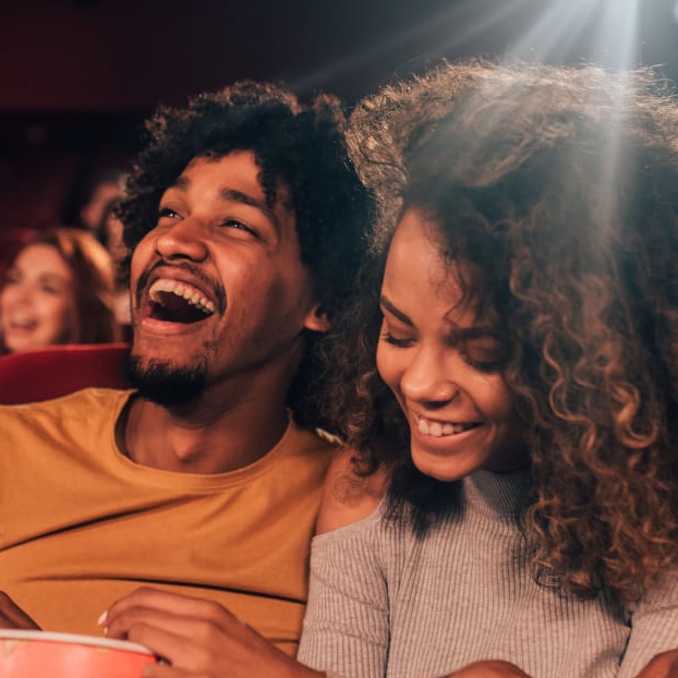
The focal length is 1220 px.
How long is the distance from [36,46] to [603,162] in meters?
8.50

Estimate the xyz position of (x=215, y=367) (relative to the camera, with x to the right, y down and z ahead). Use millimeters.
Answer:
(-131, 31, 1283)

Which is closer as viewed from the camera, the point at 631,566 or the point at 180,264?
the point at 631,566

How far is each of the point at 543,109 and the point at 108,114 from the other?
814 centimetres

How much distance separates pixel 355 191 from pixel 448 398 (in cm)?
54

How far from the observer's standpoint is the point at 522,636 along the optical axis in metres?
0.97

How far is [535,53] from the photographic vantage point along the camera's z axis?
1.32 metres

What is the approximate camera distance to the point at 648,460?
92 cm

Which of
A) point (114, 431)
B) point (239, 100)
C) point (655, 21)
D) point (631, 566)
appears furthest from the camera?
point (655, 21)

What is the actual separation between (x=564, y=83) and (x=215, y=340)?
0.46 metres

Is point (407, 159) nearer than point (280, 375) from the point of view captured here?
Yes

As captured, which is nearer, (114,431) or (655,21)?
(114,431)

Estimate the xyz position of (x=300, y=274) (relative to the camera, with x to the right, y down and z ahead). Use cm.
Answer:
(-4, -7, 136)

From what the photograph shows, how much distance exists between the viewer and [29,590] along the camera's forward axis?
113cm

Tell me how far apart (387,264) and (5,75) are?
845cm

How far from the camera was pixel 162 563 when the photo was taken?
44.8 inches

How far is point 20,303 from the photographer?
289cm

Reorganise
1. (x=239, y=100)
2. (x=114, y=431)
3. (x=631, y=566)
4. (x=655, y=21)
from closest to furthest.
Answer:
(x=631, y=566) < (x=114, y=431) < (x=239, y=100) < (x=655, y=21)

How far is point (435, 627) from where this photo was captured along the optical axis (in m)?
1.00

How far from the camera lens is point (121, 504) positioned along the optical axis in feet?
3.89

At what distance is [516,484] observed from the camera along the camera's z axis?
1037 millimetres

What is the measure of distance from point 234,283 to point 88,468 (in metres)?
0.25

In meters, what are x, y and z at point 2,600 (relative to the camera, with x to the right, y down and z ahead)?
(-0.25, 0.19, 0.88)
